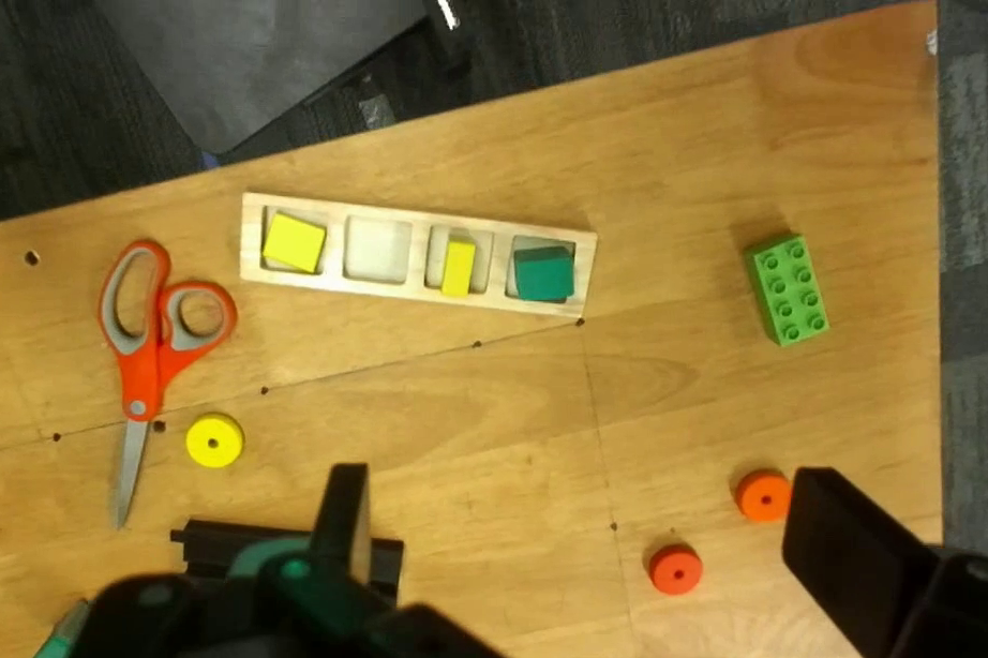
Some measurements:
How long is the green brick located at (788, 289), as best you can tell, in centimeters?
6.8

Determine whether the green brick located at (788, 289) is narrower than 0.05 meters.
Yes

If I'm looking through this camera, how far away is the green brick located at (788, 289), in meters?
0.486

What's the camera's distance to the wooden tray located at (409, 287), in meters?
0.488

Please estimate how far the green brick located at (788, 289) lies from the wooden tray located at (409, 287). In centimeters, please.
23.4

